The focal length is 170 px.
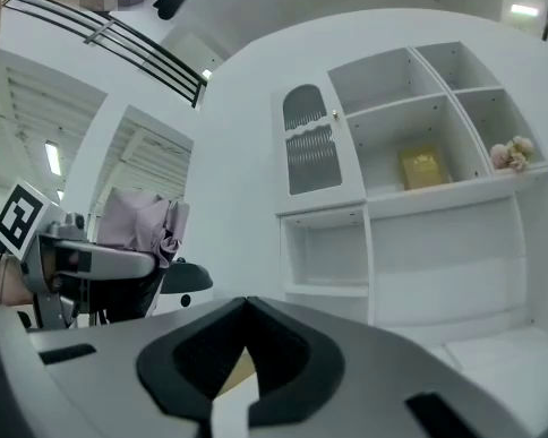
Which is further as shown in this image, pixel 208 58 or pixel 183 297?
pixel 208 58

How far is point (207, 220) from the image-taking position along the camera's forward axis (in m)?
1.232

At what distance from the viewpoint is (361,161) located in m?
0.733

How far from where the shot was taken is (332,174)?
541 millimetres

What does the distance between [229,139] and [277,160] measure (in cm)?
87.4

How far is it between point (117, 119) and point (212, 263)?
145.4 centimetres

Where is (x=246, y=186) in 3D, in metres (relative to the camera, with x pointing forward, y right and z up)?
(1.093, -0.177, 0.214)

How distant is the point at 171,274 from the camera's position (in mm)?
611

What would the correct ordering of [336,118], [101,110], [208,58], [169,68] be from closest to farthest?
[336,118] < [101,110] < [169,68] < [208,58]

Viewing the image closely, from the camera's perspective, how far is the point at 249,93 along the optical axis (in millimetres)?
1330

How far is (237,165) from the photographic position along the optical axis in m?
1.184

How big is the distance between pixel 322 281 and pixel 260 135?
3.242 ft

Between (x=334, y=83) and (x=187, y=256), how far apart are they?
4.976ft

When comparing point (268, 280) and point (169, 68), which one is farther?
point (169, 68)

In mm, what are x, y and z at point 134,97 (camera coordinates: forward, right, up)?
(1065, -1256, 1147)

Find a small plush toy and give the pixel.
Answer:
(510, 154)

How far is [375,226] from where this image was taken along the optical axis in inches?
26.28

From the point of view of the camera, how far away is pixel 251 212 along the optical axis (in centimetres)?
102.0
